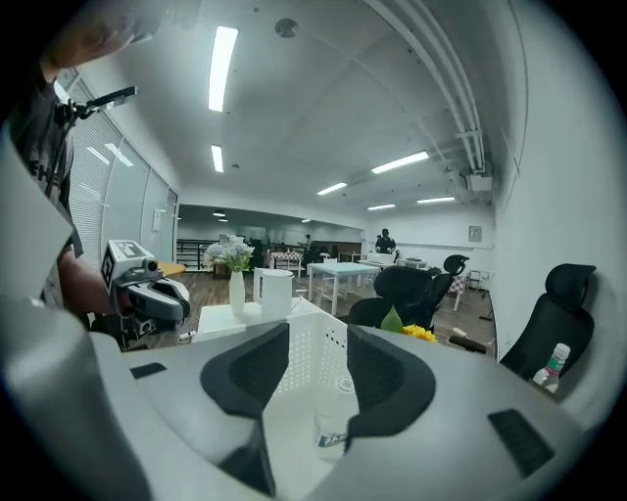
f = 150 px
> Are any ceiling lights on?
Yes, several ceiling lights are on.
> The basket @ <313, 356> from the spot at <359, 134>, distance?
12.9 feet.
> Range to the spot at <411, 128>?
7.2 feet.
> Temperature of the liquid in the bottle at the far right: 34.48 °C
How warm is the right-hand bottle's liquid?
The liquid in the right-hand bottle is at 34.48 °C.
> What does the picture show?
A fisheye view past a gripper's dark jaws shows a white basket holding a clear bottle, in an office-like room with tables, chairs and a person holding a device at the left.
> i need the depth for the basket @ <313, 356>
1.0 feet.
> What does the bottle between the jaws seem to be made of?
Clear plastic
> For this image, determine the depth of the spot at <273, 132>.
9.5 feet.
